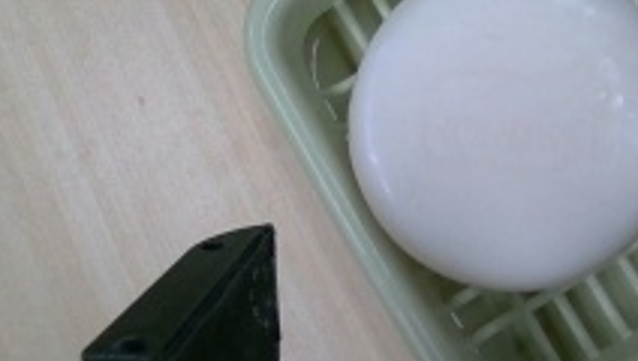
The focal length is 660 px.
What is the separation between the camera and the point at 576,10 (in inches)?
4.53

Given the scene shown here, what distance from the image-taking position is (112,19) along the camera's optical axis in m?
0.198

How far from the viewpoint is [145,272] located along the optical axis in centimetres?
19.0

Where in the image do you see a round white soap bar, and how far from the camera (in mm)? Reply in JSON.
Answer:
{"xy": [519, 121], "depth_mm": 116}

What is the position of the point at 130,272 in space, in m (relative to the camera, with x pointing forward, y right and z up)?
(0.191, -0.050, -0.025)

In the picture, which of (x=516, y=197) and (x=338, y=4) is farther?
(x=338, y=4)

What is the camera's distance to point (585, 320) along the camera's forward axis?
5.80 inches

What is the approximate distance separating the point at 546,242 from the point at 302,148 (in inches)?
2.31

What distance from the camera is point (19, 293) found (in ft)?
0.650

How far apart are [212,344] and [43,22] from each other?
0.509 ft

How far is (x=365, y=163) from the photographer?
0.126 m

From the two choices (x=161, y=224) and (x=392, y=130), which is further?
(x=161, y=224)

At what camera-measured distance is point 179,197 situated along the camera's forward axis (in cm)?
19.0

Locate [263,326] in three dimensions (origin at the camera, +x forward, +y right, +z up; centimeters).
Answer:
(9.2, -0.7, -2.0)

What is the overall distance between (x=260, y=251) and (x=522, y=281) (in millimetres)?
53

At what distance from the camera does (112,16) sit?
19.8 centimetres

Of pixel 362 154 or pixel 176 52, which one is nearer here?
pixel 362 154

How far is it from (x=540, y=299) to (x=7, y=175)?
5.93 inches
